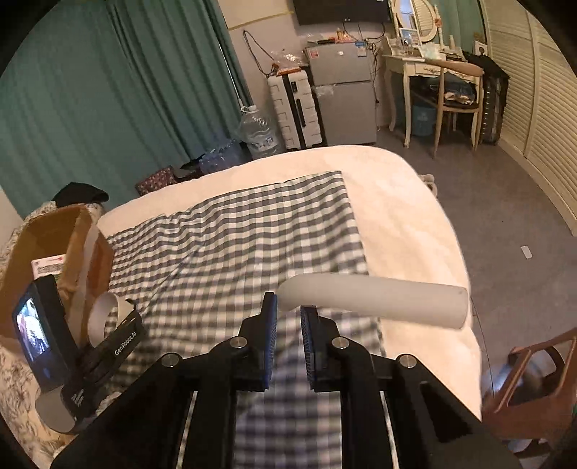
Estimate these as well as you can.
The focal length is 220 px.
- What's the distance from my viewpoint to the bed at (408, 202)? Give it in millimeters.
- Looks like 256mm.
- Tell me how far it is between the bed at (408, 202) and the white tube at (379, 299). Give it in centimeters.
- Somewhere around 19cm.
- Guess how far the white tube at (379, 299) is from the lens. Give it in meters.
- Looks like 0.12m.
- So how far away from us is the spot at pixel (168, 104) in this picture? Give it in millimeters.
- About 1526mm from the camera.
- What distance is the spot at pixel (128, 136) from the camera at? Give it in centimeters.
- Roughly 128cm.
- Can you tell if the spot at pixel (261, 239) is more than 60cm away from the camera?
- no
